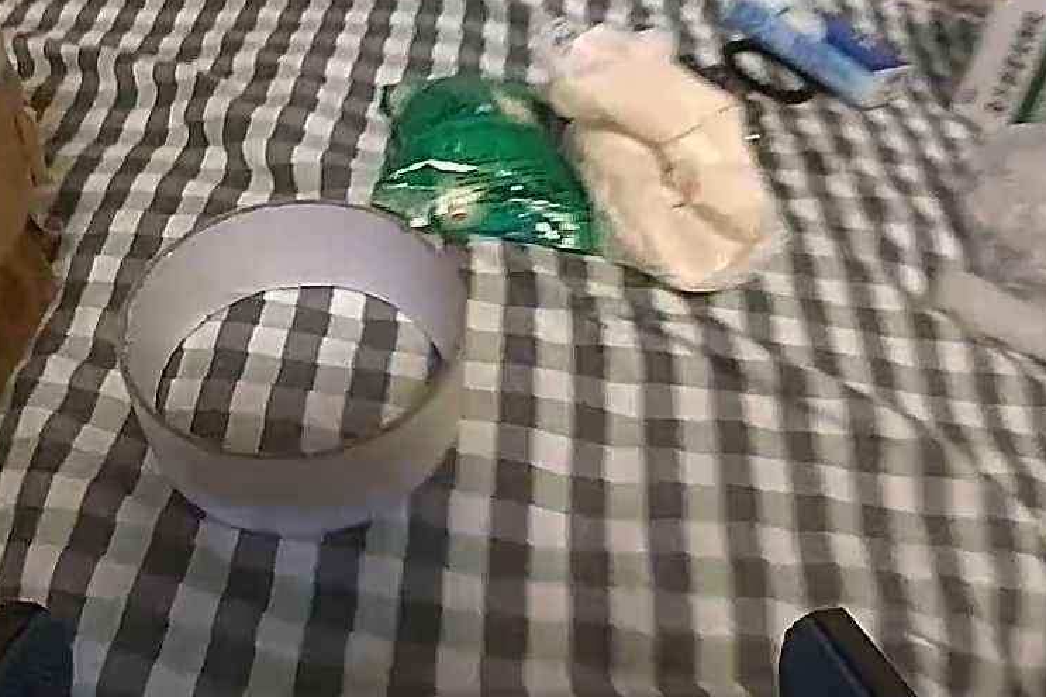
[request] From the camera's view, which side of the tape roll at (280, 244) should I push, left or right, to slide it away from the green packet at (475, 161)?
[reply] right
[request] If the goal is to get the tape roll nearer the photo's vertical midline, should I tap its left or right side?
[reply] left
